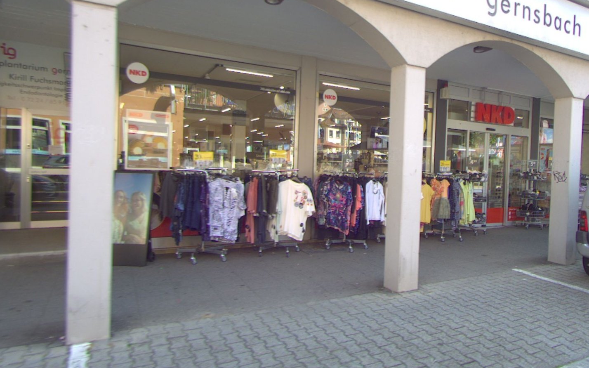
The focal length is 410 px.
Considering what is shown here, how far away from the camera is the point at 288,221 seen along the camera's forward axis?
626 cm

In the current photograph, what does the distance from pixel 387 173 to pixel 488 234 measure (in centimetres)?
457

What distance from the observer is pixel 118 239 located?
19.1 ft

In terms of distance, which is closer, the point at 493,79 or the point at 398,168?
the point at 398,168

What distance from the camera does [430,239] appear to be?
764 cm

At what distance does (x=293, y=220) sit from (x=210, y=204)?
1269 millimetres

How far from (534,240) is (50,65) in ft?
31.5

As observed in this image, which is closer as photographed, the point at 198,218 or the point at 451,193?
the point at 198,218

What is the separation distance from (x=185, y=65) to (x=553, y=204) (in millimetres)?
6831

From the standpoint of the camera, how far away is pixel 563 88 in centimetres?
594

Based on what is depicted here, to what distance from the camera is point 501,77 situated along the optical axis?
331 inches

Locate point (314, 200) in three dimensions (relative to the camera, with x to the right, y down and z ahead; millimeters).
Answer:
(360, 272, 7044)

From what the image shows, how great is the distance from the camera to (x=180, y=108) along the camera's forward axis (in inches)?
587

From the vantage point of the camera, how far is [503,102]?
962 cm

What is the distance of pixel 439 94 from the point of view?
8.61 m

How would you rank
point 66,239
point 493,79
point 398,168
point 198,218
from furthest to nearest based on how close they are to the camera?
point 493,79, point 66,239, point 198,218, point 398,168

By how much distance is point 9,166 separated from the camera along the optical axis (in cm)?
931

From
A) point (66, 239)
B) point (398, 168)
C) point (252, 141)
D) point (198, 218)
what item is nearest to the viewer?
point (398, 168)

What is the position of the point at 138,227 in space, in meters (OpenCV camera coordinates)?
(-2.13, 0.57, 5.83)

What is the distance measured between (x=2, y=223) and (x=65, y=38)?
18.9 ft

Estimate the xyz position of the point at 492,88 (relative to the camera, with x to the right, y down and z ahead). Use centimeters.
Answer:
(481, -222, 941)

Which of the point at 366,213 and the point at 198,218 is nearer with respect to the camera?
the point at 198,218

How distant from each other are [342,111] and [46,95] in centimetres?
770
